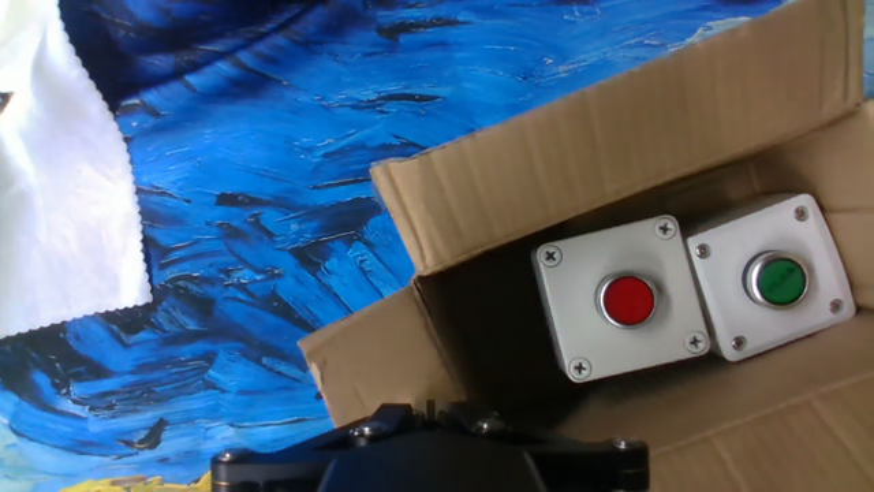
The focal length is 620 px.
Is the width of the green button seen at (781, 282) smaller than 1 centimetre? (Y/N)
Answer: N
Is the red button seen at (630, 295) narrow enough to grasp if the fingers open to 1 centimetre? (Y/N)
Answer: N
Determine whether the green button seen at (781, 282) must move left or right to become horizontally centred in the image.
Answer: left
